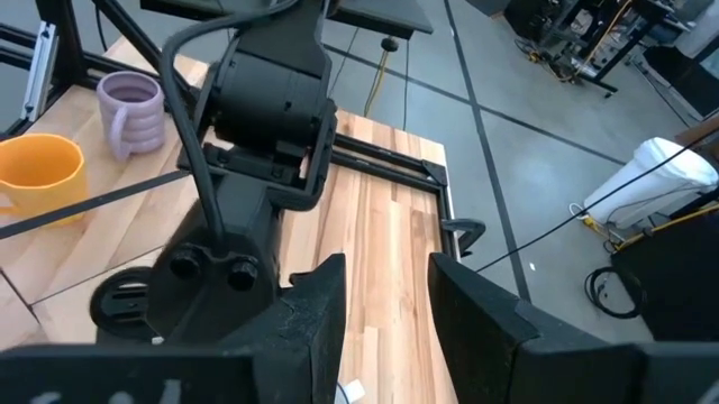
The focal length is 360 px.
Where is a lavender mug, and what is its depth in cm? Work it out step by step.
Location: (130, 97)
Edge pixels: (126, 71), (140, 153)
Size in pixels = sqrt((140 - 126)^2 + (153 - 71)^2) = 83 px
Actual size ≈ 12.7 cm
Depth = focal length * actual size / size in pixels = 360 * 12.7 / 83 = 55.1 cm
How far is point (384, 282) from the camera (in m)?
0.62
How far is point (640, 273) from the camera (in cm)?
207.7
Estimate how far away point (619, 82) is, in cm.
491.6
